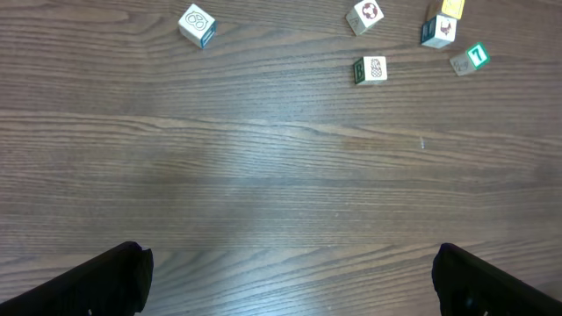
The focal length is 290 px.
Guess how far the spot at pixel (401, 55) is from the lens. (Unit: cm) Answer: Its depth is about 39.9 cm.
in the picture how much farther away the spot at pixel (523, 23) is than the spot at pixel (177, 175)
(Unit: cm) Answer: That's about 9.6 cm.
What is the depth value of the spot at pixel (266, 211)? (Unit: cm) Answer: Depth: 36.4 cm.
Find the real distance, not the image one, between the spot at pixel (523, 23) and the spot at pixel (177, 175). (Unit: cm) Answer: It comes to 55.9 cm.
